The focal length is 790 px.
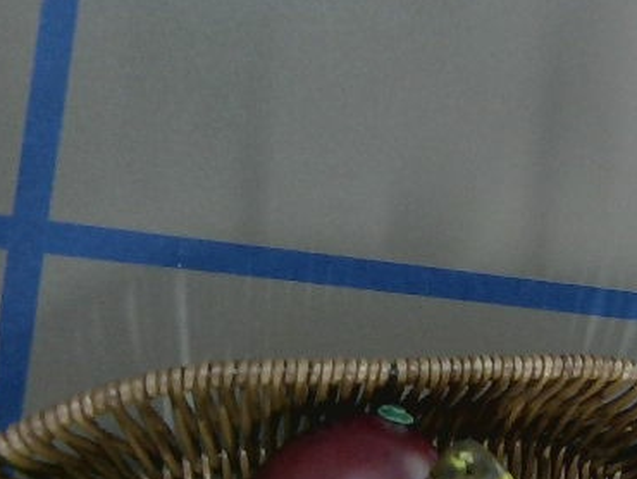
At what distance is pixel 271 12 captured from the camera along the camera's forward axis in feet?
0.81

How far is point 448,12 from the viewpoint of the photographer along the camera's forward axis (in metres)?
0.25

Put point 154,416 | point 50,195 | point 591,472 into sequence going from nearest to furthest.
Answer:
point 154,416, point 50,195, point 591,472

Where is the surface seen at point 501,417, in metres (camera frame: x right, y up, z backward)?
(0.058, -0.056, -0.246)

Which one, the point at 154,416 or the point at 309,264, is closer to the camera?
the point at 154,416

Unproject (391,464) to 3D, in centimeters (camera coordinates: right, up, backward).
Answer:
(1.9, -5.8, -20.6)

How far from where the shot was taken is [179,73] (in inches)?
9.62

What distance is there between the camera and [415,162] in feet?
0.84

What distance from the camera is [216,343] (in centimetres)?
25.2

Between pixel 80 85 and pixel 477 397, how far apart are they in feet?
0.49

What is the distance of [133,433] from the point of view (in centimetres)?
22.4

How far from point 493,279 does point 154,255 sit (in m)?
0.11

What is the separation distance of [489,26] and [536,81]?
0.02 metres

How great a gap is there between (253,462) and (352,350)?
4.6 centimetres

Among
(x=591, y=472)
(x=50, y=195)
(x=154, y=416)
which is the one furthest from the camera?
(x=591, y=472)

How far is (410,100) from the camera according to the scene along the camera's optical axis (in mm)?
254

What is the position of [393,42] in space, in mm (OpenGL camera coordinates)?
(24, 63, -252)

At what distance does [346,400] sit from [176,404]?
47 mm

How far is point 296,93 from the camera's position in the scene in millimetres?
249

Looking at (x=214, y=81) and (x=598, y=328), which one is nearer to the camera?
(x=214, y=81)

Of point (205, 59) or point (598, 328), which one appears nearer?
point (205, 59)

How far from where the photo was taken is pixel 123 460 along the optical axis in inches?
9.20
